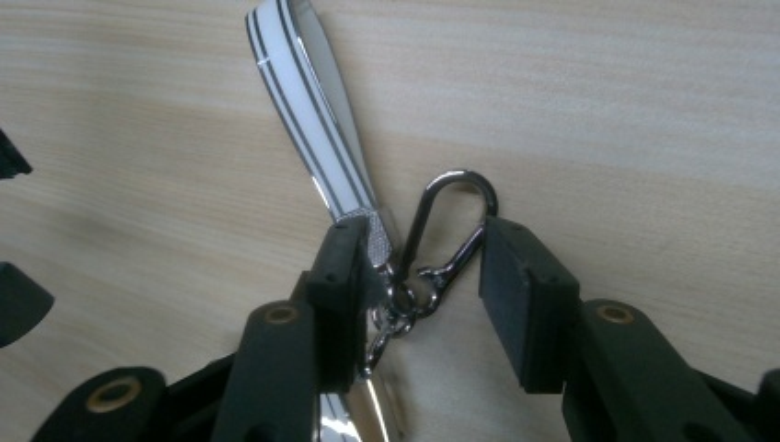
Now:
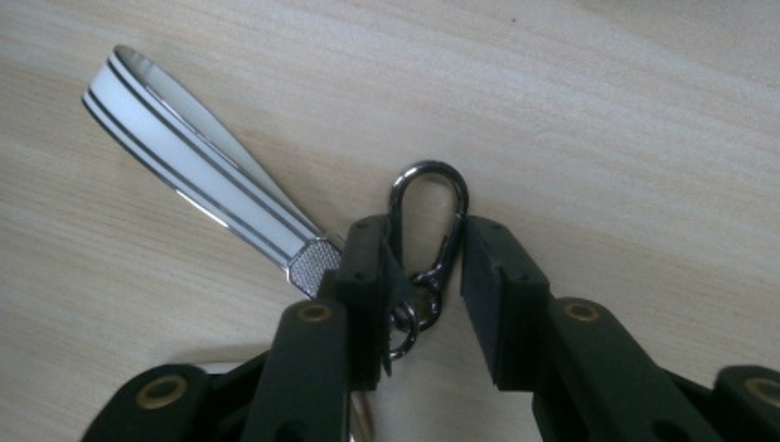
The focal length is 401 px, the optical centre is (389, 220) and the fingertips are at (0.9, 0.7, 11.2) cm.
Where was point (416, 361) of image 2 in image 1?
[443, 357]
